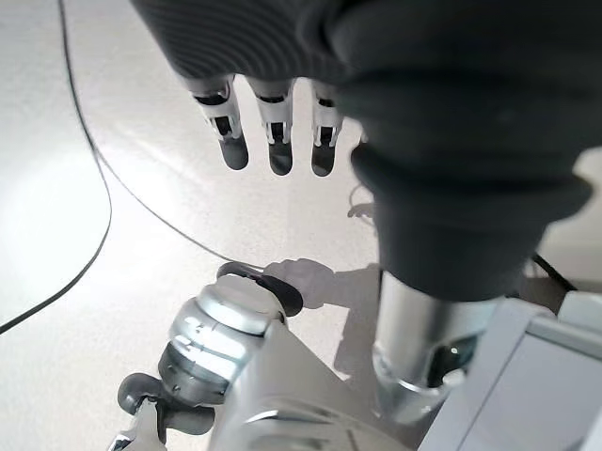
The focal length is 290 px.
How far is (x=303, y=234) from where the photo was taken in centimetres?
63.3

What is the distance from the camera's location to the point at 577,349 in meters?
0.43

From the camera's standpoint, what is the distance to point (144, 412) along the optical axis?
495mm

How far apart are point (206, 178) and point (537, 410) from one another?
0.69 meters

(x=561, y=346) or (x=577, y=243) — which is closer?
(x=561, y=346)

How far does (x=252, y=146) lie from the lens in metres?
0.61

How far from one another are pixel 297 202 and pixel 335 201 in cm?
8.6

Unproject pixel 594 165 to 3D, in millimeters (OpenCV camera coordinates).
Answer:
(479, -129, 463)

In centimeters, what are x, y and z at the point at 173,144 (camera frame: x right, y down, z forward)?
(-24.3, -20.5, 58.1)

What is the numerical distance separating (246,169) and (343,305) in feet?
1.20

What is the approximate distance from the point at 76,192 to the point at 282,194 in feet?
1.28

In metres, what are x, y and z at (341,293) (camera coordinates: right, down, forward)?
(0.105, 0.105, 0.645)

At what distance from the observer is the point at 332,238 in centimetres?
64.3

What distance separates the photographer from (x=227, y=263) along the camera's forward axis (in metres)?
0.60

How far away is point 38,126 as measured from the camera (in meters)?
0.54

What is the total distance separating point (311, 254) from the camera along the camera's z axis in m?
0.64

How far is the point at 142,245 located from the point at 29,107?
320mm

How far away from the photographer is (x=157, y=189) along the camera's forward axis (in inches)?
22.69

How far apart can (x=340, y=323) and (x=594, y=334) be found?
40.8 cm
